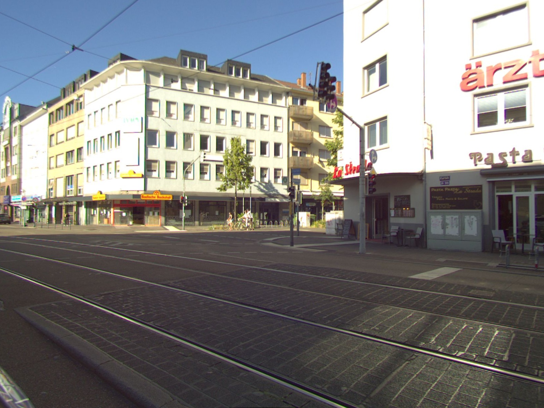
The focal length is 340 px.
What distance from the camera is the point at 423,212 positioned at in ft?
50.6

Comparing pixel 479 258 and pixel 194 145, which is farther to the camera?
pixel 194 145

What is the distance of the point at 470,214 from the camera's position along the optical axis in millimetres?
13794

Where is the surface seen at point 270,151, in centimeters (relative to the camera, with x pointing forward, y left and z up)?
(4031, 26, 613)

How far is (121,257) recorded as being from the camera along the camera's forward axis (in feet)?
35.1

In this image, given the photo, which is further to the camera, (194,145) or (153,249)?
(194,145)

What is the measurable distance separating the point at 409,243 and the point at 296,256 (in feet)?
21.8

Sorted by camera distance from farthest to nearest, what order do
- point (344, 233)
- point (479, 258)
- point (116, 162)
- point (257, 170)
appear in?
point (257, 170), point (116, 162), point (344, 233), point (479, 258)

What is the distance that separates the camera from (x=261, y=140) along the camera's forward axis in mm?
39817

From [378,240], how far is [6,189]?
231 ft

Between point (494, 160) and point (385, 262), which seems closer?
point (385, 262)

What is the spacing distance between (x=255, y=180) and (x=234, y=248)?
24931mm

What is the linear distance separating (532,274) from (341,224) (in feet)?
39.1

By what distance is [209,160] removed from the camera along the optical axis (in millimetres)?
36856

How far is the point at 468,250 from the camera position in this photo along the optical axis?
13.9m

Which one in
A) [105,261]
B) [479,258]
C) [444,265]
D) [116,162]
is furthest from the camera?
[116,162]

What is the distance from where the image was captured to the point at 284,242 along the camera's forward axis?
18.5m

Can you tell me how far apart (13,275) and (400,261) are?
11.2m

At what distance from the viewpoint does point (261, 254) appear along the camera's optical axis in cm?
1258

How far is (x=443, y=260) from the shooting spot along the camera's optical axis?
11866 mm

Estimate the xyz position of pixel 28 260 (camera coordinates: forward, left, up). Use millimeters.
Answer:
(10074, 7367, -1663)

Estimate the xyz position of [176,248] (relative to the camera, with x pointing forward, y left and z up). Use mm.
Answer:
(13881, 3916, -1793)

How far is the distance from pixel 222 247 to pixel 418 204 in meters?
9.03
